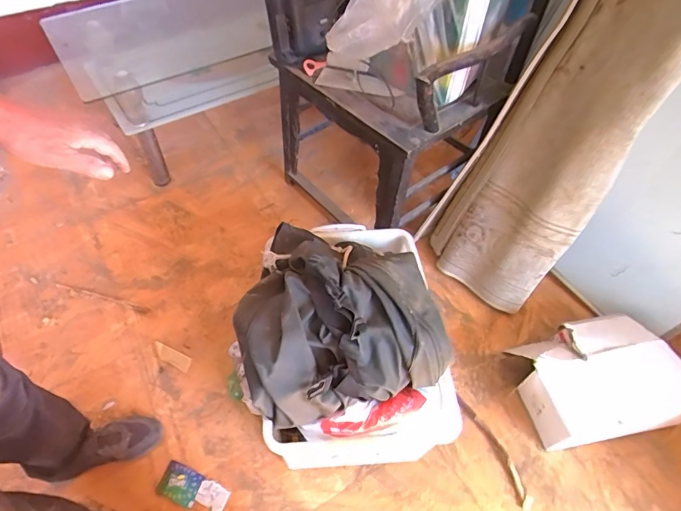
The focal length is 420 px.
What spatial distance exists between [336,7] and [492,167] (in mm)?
616

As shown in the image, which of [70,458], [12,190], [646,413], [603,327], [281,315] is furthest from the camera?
[12,190]

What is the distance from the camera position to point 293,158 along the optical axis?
148.5cm

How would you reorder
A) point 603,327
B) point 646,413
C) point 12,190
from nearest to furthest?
point 646,413, point 603,327, point 12,190

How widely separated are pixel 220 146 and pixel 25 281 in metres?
0.853

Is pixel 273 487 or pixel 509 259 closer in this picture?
pixel 273 487

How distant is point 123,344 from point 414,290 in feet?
2.888

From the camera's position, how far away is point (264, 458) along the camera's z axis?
1.022m

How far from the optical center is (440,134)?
1.052 meters

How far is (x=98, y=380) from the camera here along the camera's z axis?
1.115 m

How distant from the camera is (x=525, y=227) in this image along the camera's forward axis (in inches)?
45.83

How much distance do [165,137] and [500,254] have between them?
4.305 feet

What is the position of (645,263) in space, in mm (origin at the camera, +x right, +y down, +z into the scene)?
(835, 21, 1222)

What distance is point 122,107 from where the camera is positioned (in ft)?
4.380

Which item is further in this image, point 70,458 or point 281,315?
point 70,458

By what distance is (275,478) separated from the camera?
1.001 m

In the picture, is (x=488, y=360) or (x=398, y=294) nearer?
(x=398, y=294)

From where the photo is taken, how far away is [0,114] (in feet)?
1.347

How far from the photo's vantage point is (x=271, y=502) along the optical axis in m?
0.971

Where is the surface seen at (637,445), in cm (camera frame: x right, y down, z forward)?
(72.8, 46.9, 109.4)

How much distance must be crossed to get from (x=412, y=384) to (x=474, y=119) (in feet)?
2.300

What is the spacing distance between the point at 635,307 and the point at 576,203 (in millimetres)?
403

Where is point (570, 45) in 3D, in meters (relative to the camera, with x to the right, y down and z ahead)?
(0.564, -0.519, 1.084)
